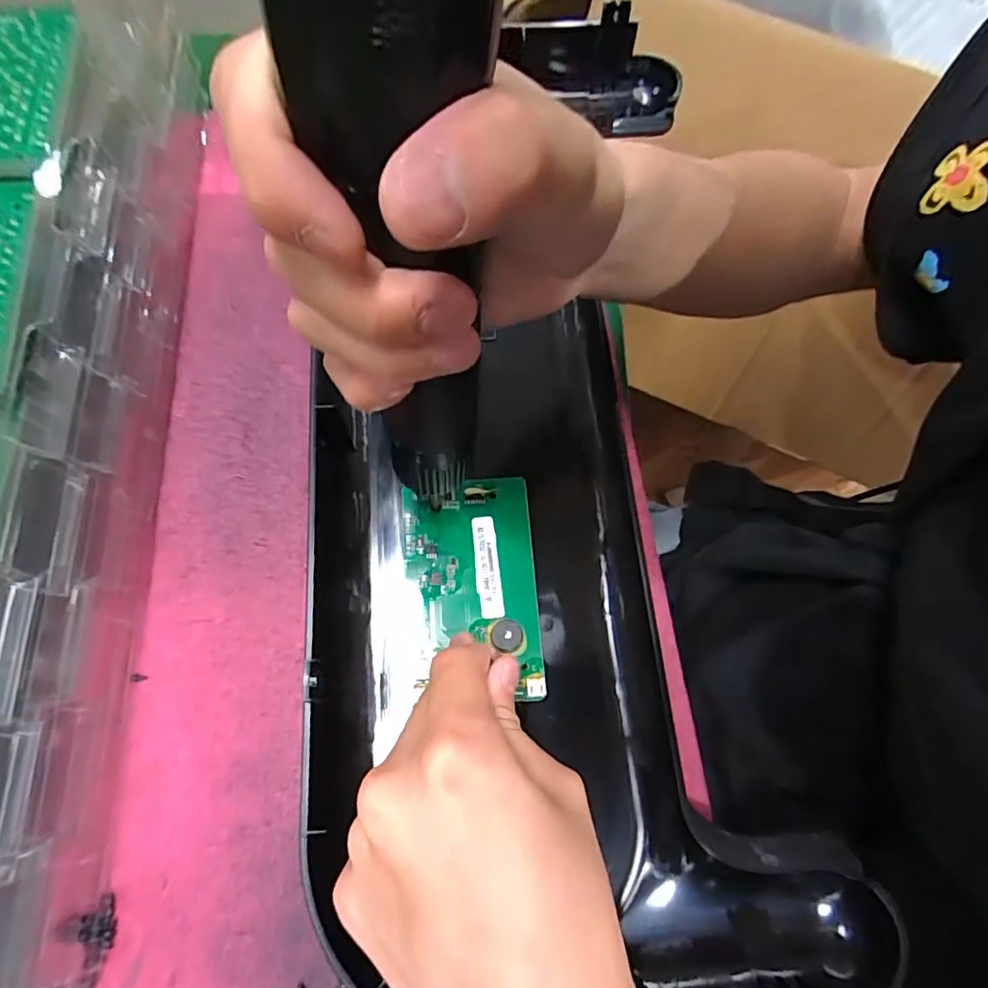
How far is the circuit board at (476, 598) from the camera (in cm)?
25.9
